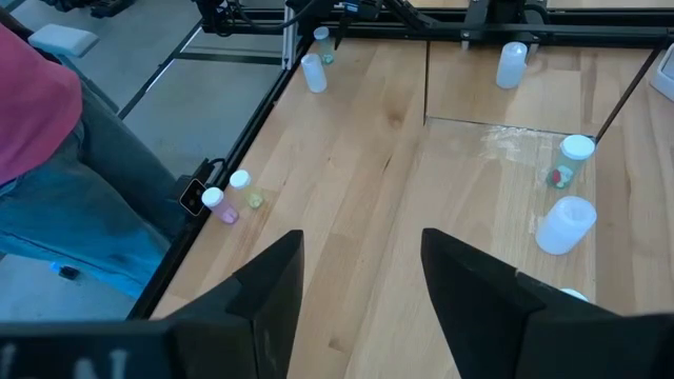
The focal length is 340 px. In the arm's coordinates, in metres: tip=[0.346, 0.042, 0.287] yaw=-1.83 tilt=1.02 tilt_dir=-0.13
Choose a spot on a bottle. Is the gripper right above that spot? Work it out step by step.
Bottle: at (214, 200)
Where the gripper would land: (404, 370)
Error right in the picture ~ -0.221 m
Error up in the picture ~ 0.200 m
Picture right, in the arm's axes = (cos(yaw), sin(yaw)) = (cos(-1.83), sin(-1.83)) = (-0.256, -0.967)
Picture up, in the arm's axes = (-sin(yaw), cos(yaw)) = (0.967, -0.256)
Move = error right * picture right + error up * picture up = -0.221 * (-0.256, -0.967) + 0.200 * (0.967, -0.256) = (0.250, 0.163) m
New position = tip + move = (0.346, 0.042) + (0.250, 0.163) = (0.596, 0.205) m
Distance to move = sqrt(0.250**2 + 0.163**2) = 0.298 m
Lined up (within 0.02 m)? 0.298 >= 0.02, so no
